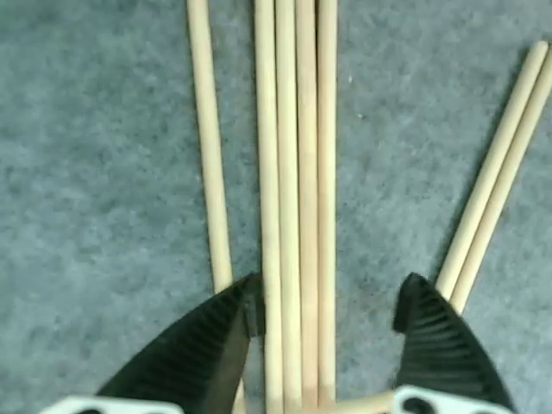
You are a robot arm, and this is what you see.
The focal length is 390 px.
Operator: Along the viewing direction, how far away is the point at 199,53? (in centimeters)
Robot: around 10.9 centimeters
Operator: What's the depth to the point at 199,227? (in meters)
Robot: around 0.120 meters
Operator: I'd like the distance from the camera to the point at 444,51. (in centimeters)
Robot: around 12.6 centimeters
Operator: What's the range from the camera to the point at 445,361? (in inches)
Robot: around 3.4 inches
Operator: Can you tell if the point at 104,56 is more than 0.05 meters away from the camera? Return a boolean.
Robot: true
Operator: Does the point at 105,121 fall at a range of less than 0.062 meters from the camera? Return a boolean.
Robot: false
